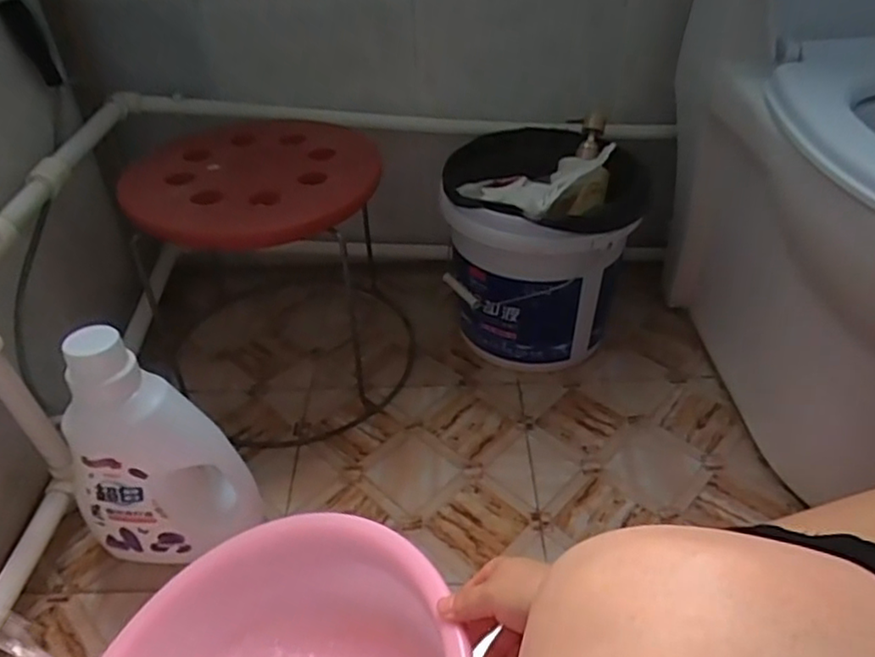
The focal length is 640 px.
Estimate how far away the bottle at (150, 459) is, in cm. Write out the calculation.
Opposite edges: (72, 332), (199, 557)
Actual span ≈ 25.9 cm
Span in the image = √((199 − 72)² + (557 − 332)²) = 258 px
Distance from the camera = focal length × actual span ÷ span in the image = 640 × 25.9 ÷ 258 = 64.2 cm
